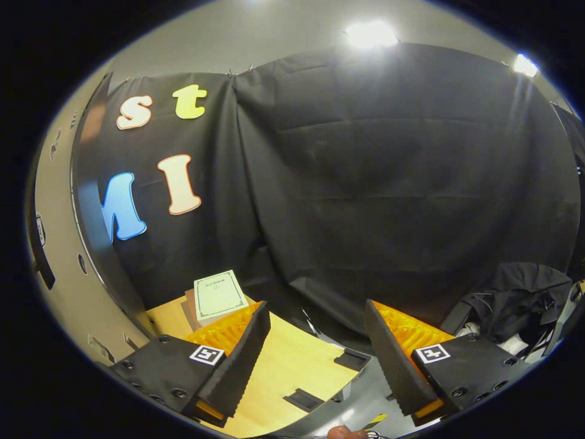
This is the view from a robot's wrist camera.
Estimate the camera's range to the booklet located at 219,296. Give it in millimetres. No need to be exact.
about 530mm
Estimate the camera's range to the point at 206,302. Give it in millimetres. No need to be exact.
about 505mm
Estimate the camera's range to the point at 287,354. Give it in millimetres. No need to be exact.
about 368mm
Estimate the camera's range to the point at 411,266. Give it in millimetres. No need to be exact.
about 651mm
